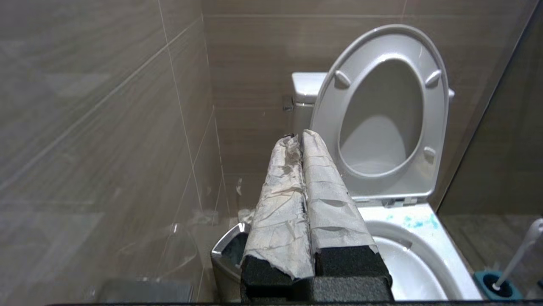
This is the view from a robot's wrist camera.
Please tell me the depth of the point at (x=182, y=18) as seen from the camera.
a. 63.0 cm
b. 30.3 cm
a
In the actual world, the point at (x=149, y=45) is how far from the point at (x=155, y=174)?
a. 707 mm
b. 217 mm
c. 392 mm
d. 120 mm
b
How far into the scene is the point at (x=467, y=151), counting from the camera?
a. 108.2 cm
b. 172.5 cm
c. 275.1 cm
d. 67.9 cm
a
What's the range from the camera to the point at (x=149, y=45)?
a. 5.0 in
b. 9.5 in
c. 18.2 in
c
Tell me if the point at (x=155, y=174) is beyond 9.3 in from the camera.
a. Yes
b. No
a
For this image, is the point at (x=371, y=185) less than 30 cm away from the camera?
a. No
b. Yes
a
